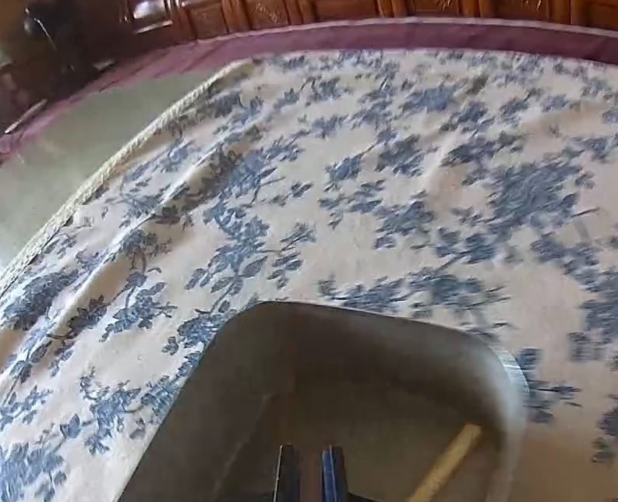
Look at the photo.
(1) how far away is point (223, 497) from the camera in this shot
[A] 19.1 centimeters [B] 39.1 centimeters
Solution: [A] 19.1 centimeters
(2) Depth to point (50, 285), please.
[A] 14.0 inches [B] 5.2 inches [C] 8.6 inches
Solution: [A] 14.0 inches
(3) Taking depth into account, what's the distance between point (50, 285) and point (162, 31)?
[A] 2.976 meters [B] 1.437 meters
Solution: [B] 1.437 meters
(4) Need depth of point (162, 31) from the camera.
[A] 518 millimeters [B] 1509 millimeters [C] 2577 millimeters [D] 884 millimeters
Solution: [B] 1509 millimeters
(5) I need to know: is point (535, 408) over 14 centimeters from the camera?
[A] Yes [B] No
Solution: [A] Yes
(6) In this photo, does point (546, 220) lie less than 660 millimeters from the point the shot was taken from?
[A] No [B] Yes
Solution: [B] Yes
